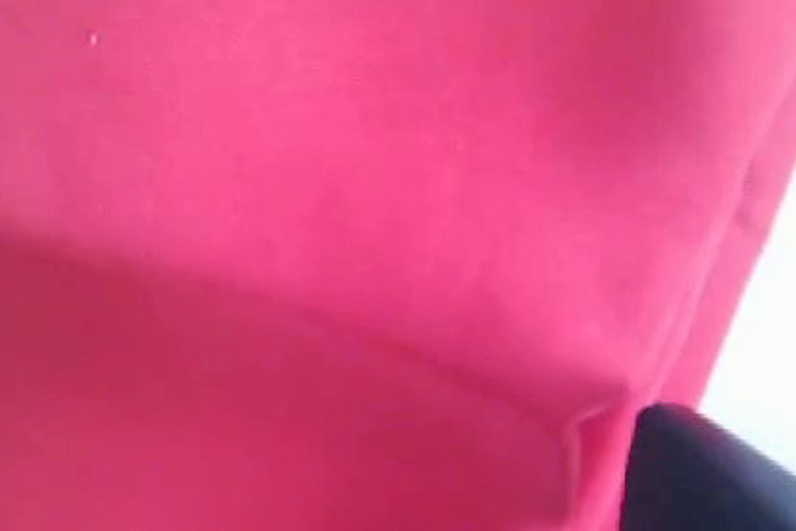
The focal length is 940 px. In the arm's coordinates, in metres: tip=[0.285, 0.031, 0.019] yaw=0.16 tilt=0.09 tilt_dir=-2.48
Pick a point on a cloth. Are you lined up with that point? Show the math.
Cloth: at (295, 152)
Where the gripper would land: (309, 359)
Error right in the image ≈ -0.003 m
Error up in the image ≈ 0.032 m
Image right, in the arm's axes = (cos(yaw), sin(yaw)) = (cos(0.16), sin(0.16)) = (0.987, 0.159)
Image up, in the arm's axes = (-sin(yaw), cos(yaw)) = (-0.159, 0.987)
Move = error right × image right + error up × image up = -0.003 × (0.987, 0.159) + 0.032 × (-0.159, 0.987) = (-0.008, 0.031) m
New position = tip + move = (0.285, 0.031) + (-0.008, 0.031) = (0.277, 0.062) m
Length of the move = √((-0.008)² + 0.031²) = 0.032 m
Lined up (within 0.02 m)? 0.032 ≥ 0.02, so no
